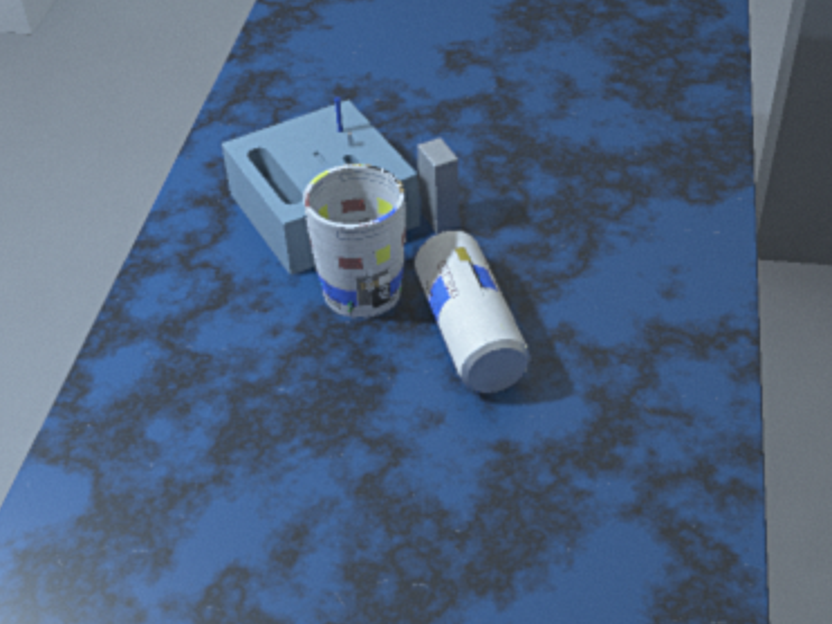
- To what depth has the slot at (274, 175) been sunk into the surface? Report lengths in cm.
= 3
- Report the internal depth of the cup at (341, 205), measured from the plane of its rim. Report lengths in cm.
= 9
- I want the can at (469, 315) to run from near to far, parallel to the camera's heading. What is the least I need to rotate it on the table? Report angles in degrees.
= 13
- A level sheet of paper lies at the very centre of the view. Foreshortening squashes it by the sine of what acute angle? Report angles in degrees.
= 44
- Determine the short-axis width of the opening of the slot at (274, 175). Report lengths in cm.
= 2
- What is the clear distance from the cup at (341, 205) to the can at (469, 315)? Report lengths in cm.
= 1
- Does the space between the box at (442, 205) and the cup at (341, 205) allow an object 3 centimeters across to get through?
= yes
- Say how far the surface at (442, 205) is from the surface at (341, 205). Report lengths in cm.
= 10
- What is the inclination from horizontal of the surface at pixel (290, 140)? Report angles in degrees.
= 0
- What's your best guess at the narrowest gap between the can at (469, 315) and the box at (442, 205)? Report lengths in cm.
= 6
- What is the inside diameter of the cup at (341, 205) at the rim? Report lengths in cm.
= 7
